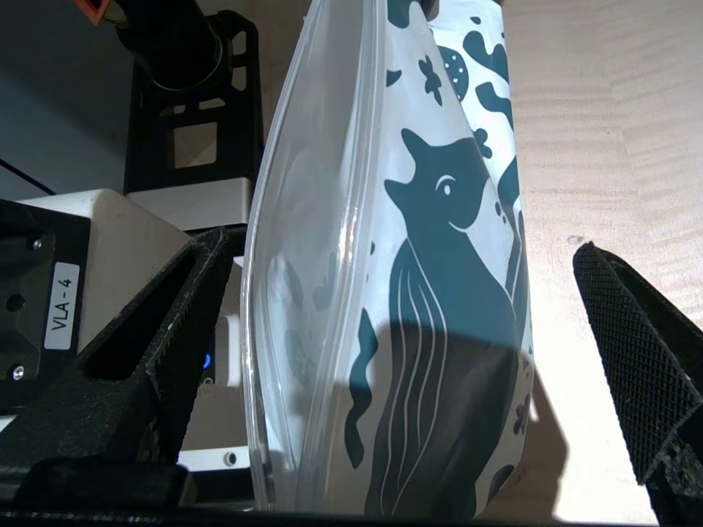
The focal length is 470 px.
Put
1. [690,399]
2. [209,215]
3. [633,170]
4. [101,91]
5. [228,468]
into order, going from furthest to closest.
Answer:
[101,91] → [209,215] → [228,468] → [633,170] → [690,399]

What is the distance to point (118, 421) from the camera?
0.07 meters

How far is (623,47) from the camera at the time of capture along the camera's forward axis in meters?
0.29

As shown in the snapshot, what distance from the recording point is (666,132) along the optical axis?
0.27 metres

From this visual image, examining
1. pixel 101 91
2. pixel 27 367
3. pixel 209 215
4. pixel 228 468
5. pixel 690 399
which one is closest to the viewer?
pixel 690 399

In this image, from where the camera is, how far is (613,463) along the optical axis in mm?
232

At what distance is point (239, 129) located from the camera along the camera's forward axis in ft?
1.67

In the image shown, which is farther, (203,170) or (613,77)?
(203,170)

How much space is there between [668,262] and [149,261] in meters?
0.29

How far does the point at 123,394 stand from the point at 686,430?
0.09 metres

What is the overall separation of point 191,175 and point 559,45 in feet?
1.20

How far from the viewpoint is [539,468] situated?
23.9cm

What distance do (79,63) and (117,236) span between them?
2.565 ft

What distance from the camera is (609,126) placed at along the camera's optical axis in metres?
0.28

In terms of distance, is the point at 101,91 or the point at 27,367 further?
the point at 101,91

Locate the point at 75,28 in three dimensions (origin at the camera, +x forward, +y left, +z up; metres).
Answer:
(0.797, 0.459, 0.391)

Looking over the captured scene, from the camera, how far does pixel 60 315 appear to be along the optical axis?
0.707 feet

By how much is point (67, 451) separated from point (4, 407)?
171mm

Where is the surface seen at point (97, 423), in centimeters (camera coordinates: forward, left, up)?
(6.8, 3.6, -2.3)

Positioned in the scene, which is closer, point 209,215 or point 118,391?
point 118,391

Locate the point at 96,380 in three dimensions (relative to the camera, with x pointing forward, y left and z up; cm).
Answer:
(7.6, 4.0, -1.9)

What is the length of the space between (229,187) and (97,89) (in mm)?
621

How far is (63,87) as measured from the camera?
2.935ft
